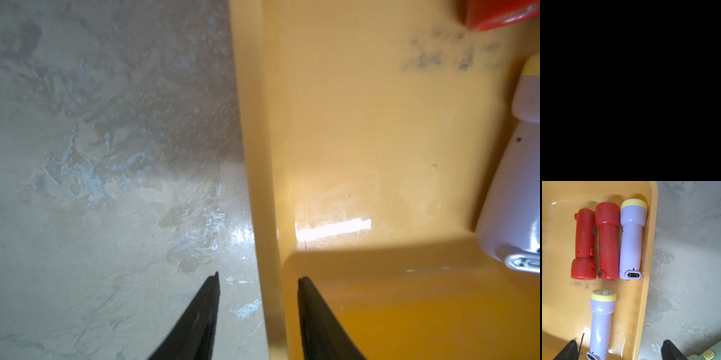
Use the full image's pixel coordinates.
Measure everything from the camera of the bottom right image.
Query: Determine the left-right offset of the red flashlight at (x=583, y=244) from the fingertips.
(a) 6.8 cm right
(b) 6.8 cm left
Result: b
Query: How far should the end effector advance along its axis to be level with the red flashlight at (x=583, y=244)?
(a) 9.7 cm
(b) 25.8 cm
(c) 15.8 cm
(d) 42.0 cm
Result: c
